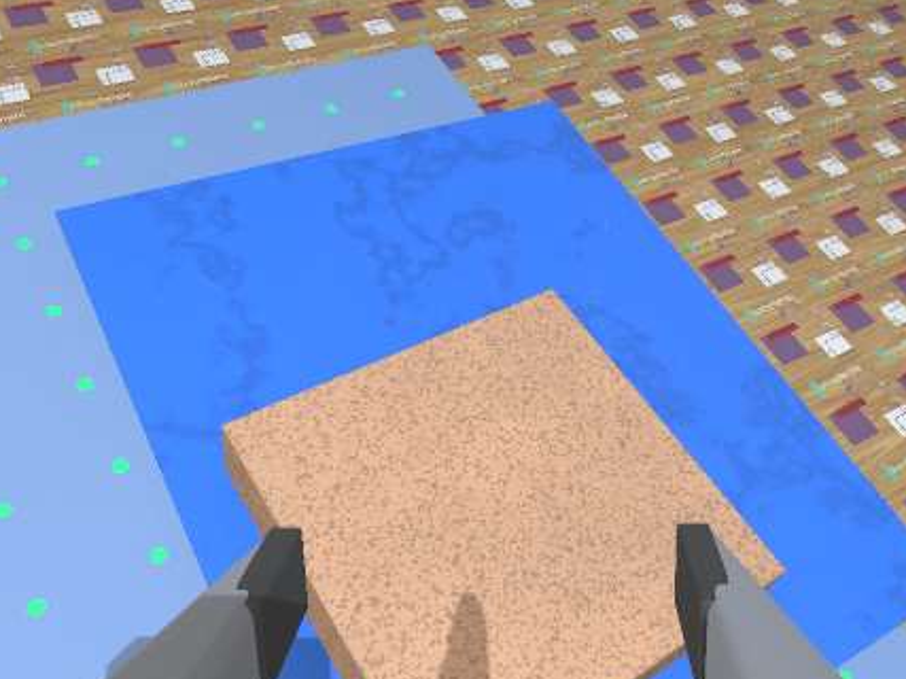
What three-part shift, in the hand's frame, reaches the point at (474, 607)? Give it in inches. left: 0.6, down: 4.5 and forward: 6.7
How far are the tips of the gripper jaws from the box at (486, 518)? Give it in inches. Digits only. 8.7
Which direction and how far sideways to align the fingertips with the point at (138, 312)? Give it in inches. left: 7.4
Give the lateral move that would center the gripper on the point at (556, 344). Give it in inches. right: 0.7
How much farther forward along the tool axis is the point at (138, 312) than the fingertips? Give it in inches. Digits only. 11.6
